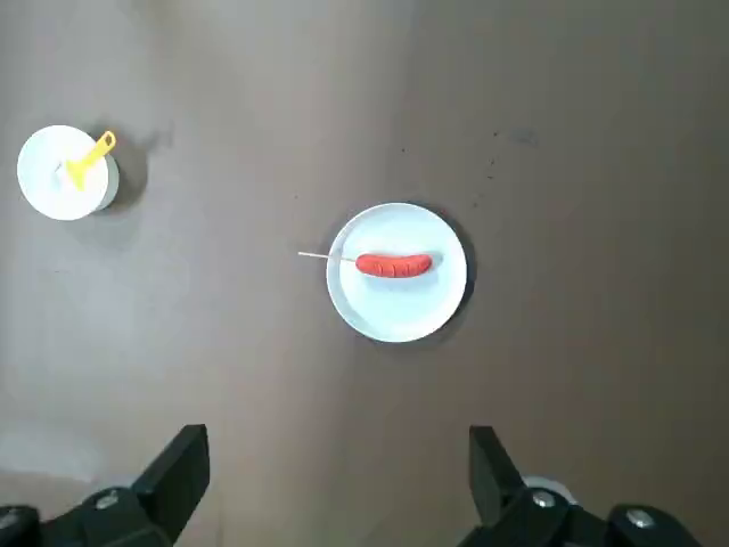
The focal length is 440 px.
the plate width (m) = 0.188
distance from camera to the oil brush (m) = 0.557
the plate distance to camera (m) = 0.599
